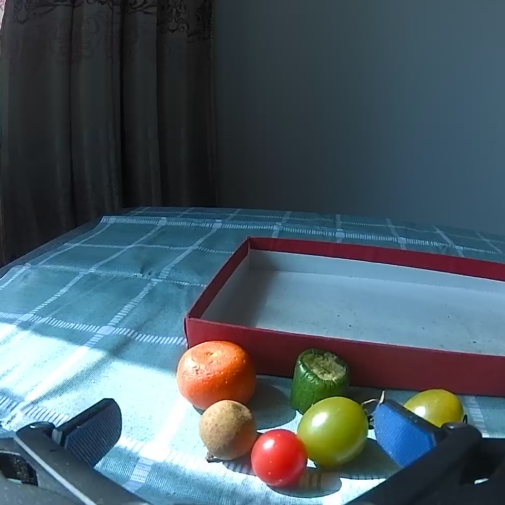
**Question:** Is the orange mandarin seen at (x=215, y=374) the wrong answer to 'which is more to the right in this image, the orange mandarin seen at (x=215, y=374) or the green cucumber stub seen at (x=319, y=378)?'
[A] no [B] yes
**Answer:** B

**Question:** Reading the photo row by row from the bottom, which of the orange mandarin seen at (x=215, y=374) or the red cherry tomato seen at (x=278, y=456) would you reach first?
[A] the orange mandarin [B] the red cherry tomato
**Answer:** B

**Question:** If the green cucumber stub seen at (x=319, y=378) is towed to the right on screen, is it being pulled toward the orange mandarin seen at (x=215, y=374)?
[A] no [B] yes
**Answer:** A

